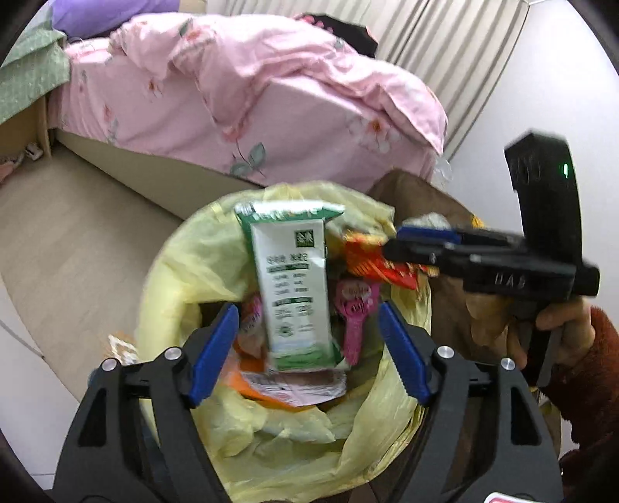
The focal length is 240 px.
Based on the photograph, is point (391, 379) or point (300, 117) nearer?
point (391, 379)

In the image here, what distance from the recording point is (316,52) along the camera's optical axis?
42.1 cm

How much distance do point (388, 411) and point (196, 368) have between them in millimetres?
116

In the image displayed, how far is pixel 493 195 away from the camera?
1.107 m

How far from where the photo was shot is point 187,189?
0.652m

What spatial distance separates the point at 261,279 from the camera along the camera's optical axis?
0.614 ft

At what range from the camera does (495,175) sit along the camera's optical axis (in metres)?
1.144

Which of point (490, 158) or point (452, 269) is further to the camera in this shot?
point (490, 158)

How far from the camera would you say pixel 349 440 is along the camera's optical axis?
0.099 metres

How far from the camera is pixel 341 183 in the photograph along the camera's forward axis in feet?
1.681

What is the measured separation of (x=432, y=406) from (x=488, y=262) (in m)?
0.087

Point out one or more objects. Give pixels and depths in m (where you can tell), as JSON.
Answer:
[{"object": "milk carton", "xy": [296, 286]}, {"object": "bin bag", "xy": [182, 271], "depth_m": 0.136}]

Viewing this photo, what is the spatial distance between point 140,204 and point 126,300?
1.312 ft

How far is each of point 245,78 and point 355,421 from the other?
0.527m

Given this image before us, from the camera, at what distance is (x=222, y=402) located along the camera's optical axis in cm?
9.9

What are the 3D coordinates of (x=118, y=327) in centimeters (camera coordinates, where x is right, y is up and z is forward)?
(-50.8, -21.6, 46.5)

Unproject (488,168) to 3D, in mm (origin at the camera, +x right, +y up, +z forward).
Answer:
(1271, 554, 1240)

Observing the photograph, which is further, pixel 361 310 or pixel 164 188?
pixel 164 188
